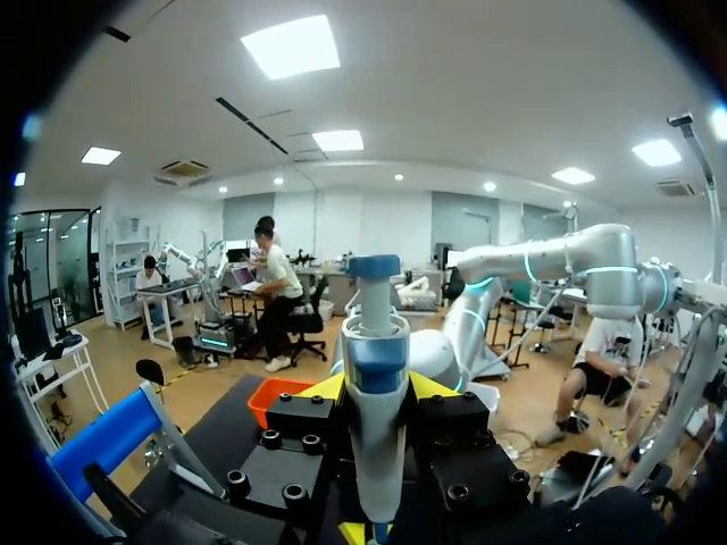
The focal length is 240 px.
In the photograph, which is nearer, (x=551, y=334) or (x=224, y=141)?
(x=224, y=141)

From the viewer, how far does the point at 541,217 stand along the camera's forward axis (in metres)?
4.973

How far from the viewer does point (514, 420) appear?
1.445 m

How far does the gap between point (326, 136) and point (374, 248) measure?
2979 mm

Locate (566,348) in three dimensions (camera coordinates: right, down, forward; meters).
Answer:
(2.752, 0.920, 2.600)

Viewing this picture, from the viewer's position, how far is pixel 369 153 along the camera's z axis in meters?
3.333

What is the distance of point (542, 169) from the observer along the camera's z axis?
2.903 m

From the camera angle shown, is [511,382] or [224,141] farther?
[224,141]

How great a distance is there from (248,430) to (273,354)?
2.063 m

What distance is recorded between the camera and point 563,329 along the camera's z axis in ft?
10.753

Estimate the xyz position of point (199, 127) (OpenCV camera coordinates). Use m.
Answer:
(-1.963, -1.747, 1.704)

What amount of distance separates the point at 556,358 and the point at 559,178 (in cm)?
306.8

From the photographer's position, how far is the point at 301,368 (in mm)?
2283

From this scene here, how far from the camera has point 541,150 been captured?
7.356ft

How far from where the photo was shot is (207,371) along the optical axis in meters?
1.894

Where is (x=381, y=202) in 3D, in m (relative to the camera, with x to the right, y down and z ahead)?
(0.119, -1.808, 5.127)

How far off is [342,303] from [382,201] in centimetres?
252.8

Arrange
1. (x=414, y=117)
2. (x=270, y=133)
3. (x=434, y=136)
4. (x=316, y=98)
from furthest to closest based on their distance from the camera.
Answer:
(x=434, y=136) → (x=270, y=133) → (x=414, y=117) → (x=316, y=98)

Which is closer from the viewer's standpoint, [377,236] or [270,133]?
[270,133]

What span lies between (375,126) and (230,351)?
9.974 feet

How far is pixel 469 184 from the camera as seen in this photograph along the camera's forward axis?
14.019ft

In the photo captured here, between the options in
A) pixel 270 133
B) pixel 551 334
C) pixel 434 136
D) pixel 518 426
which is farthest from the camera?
pixel 551 334

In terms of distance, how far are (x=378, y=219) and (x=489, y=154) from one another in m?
2.845
